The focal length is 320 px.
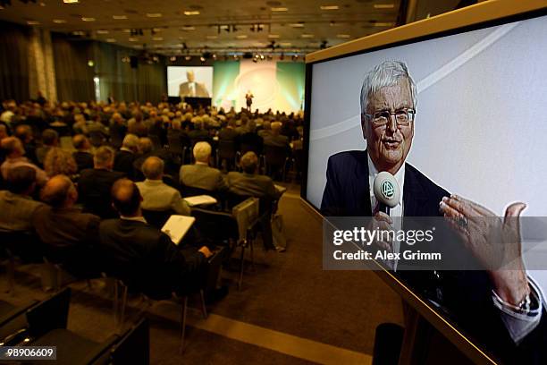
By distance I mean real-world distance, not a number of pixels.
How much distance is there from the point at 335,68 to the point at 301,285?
2.41 meters

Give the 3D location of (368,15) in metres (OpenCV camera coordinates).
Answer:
(2.85, -4.99, 9.61)

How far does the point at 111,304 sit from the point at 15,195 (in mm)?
1178

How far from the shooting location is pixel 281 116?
1130 centimetres

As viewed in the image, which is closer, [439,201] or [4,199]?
[439,201]

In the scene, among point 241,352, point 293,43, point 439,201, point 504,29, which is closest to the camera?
point 504,29

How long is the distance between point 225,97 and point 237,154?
14238 mm

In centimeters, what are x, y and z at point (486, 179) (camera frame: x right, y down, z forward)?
(40, -1, 60)

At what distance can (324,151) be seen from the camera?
4.04 feet

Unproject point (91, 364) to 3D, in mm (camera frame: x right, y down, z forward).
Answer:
(-722, 722, 1275)

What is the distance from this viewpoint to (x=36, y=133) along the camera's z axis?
6727 mm

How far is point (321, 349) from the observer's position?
2.29 m

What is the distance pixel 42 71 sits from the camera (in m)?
14.8

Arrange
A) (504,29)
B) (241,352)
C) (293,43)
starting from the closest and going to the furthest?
(504,29)
(241,352)
(293,43)

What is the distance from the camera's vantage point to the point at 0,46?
13.0 metres

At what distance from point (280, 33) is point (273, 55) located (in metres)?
5.80

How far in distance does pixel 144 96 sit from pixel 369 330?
2204cm

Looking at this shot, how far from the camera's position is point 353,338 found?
2.40m

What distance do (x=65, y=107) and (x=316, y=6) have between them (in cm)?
818

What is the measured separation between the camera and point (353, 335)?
2.44 meters

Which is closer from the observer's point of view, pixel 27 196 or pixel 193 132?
pixel 27 196

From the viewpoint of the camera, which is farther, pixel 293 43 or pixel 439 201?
pixel 293 43

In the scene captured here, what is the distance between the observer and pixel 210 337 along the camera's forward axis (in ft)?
7.76
